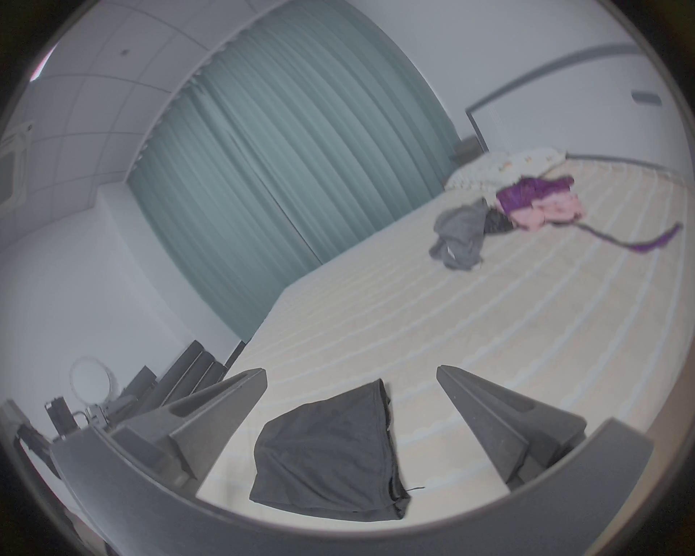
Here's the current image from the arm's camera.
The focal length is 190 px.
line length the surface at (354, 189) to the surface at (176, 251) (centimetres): 221
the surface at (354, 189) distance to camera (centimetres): 150
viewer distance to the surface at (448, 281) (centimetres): 46
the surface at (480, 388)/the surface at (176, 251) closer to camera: surface at (480, 388)
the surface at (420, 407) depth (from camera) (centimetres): 26
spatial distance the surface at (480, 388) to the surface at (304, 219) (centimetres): 173
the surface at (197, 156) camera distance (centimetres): 135
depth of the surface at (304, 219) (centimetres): 163
